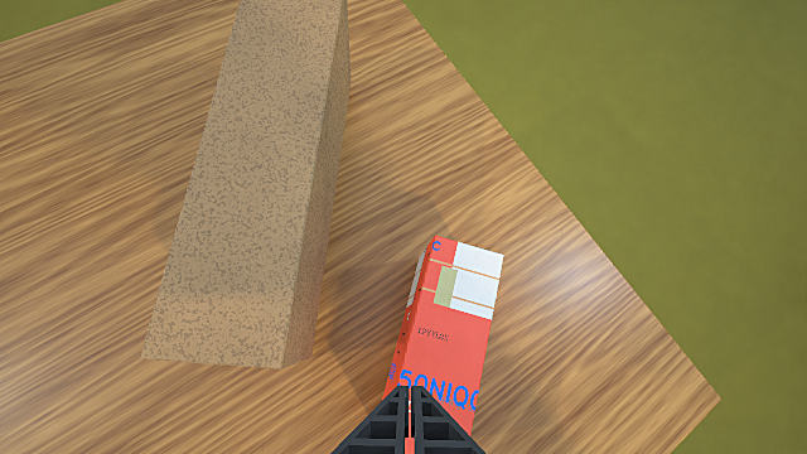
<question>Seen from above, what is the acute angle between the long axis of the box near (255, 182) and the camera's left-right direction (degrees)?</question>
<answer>86</answer>
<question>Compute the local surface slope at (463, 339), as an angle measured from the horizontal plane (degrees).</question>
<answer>0</answer>
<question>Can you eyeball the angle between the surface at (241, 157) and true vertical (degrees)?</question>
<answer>90</answer>
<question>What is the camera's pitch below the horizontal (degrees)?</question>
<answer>72</answer>
